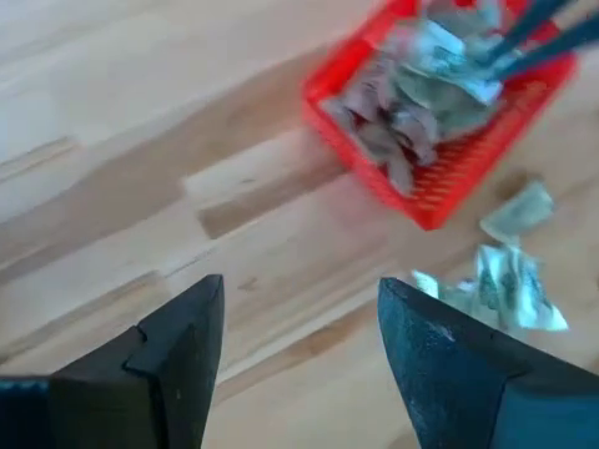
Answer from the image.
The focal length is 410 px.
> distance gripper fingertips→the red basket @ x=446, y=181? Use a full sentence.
The red basket @ x=446, y=181 sits 7.2 in from the gripper's fingertips.
